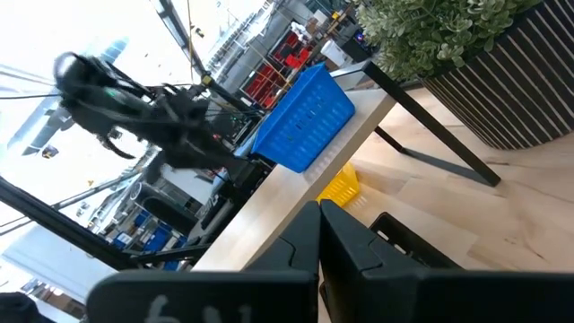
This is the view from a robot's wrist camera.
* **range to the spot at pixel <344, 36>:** 328 cm
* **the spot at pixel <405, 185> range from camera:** 41 cm
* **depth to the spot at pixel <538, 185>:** 25 cm
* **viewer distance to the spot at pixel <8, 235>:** 287 cm
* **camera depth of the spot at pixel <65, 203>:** 299 cm
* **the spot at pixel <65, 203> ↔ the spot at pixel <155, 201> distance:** 151 cm
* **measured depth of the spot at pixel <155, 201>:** 223 cm
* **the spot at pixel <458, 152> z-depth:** 28 cm
